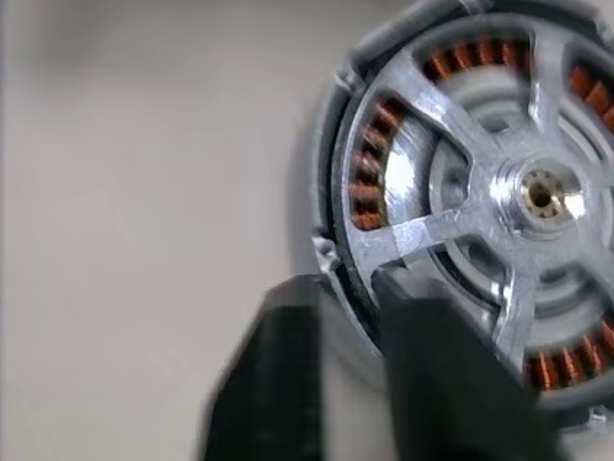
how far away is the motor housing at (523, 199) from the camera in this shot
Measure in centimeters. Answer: Roughly 12.9 centimeters
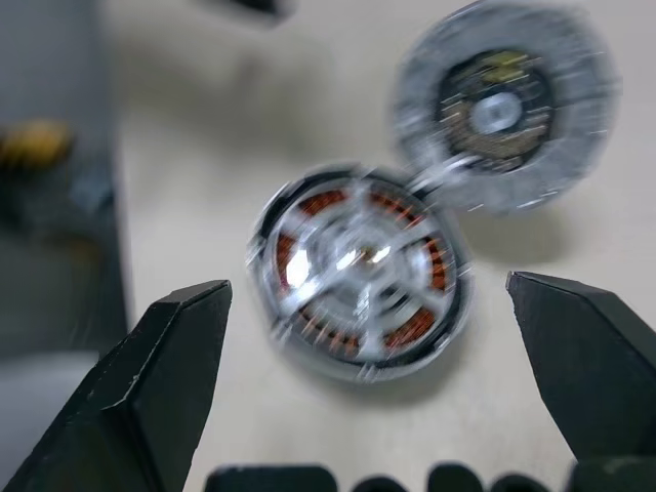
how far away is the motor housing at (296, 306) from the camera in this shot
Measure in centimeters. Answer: Roughly 16.3 centimeters
